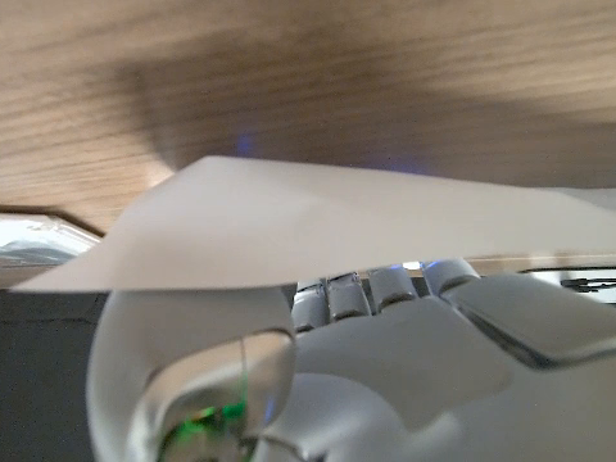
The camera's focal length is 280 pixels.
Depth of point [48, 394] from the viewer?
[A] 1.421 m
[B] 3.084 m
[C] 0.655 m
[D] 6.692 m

C

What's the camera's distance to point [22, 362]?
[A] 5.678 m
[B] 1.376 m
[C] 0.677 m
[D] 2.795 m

C

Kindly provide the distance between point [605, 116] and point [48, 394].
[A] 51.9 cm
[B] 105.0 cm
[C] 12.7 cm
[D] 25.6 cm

B

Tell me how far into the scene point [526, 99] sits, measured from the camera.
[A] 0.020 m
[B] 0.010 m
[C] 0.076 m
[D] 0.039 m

C

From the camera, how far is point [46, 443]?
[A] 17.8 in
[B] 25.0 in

B

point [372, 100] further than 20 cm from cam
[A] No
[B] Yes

A

